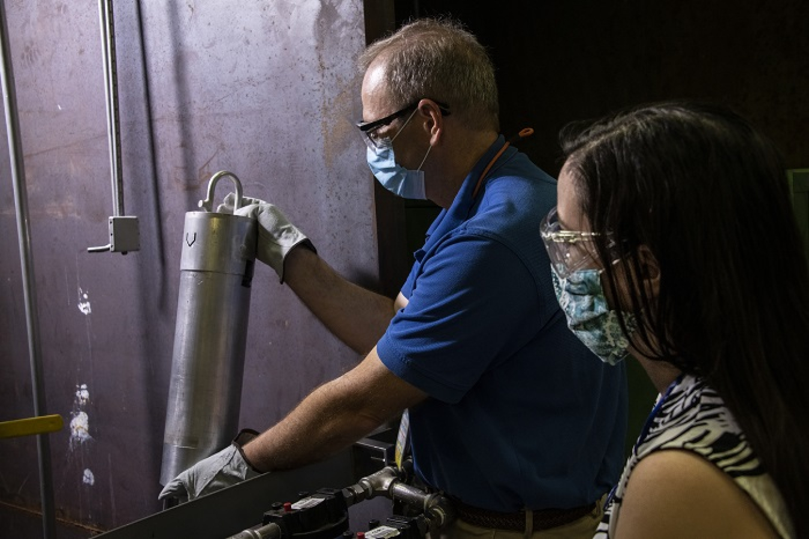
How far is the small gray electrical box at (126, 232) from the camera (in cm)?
187.3
